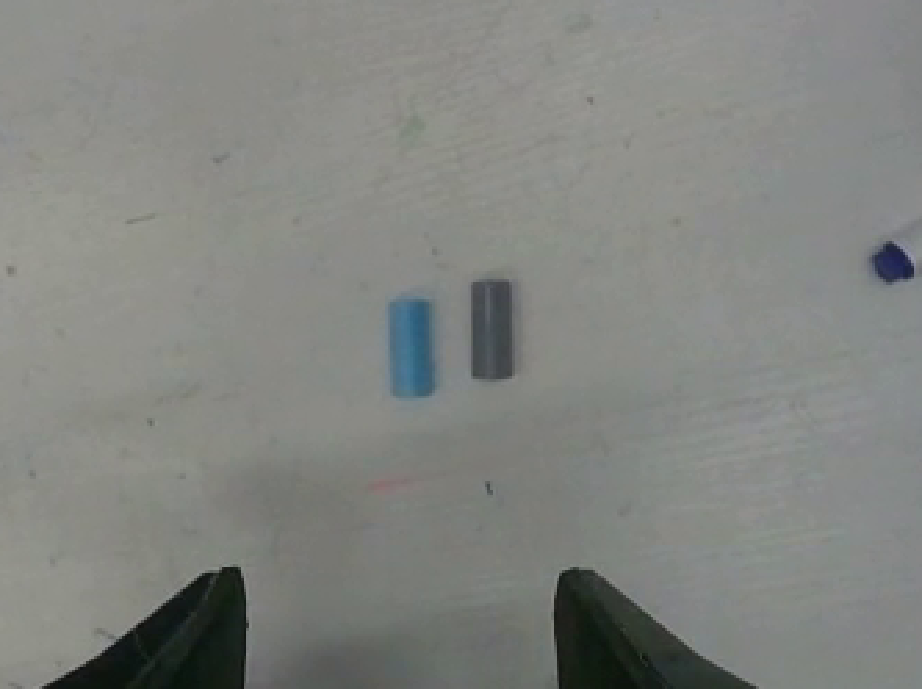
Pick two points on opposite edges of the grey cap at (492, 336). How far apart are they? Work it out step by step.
Actual span ≈ 3.1 cm
Opposite edges: (492, 280), (492, 380)
Span in pixels = 380 − 280 = 100 px
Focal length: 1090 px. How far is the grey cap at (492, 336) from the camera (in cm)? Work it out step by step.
Depth = focal length × actual span ÷ span in pixels = 1090 × 3.1 ÷ 100 = 33.8 cm
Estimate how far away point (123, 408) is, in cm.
36.1
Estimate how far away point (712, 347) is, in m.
0.336
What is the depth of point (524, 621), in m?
0.354
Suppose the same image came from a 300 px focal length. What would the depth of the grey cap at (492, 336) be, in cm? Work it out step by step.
Depth = focal length × actual span ÷ span in pixels = 300 × 3.1 ÷ 100 = 9.3 cm
